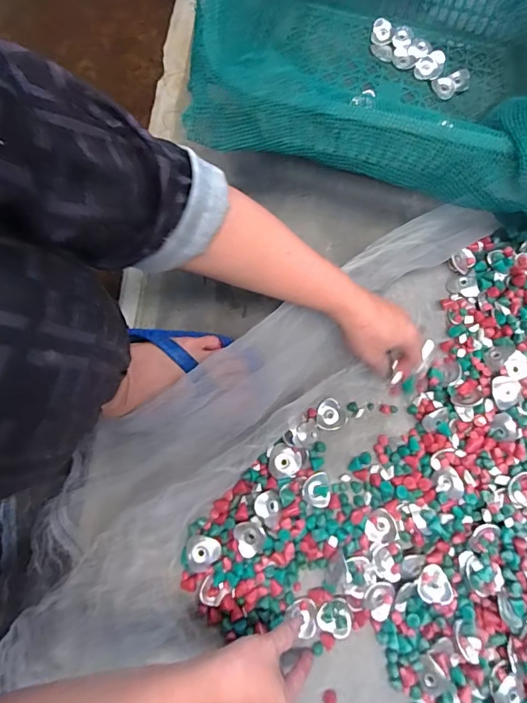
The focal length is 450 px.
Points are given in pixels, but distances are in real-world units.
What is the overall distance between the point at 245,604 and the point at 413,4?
809mm

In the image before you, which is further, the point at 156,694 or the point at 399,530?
the point at 399,530

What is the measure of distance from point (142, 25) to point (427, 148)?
671mm

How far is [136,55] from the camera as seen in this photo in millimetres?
771

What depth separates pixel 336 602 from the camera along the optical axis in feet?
1.744

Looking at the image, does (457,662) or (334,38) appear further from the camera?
(334,38)

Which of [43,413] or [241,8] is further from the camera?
[241,8]

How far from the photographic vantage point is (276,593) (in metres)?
0.530

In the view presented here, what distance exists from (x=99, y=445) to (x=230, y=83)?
405 mm

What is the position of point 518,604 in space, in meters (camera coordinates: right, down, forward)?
(0.274, 0.261, 0.498)

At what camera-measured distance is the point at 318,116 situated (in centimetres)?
41.7

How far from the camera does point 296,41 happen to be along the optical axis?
600 millimetres

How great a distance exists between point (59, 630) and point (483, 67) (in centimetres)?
87.6

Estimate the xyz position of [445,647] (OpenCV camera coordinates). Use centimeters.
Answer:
(19.7, 30.3, 51.0)

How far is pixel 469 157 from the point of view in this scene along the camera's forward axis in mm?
417

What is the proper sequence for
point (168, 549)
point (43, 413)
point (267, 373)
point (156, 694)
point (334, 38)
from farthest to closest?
point (334, 38)
point (168, 549)
point (267, 373)
point (156, 694)
point (43, 413)

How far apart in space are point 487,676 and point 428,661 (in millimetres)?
61

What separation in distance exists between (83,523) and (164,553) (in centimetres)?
9.6

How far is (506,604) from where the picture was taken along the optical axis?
0.500m

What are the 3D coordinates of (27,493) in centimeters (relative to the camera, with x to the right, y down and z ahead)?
(-31.7, 18.3, 68.6)

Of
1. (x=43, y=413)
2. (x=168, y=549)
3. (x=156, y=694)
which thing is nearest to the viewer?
(x=43, y=413)

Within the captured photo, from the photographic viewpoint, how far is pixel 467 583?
49.8cm

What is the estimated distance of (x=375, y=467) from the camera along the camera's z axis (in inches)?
21.34
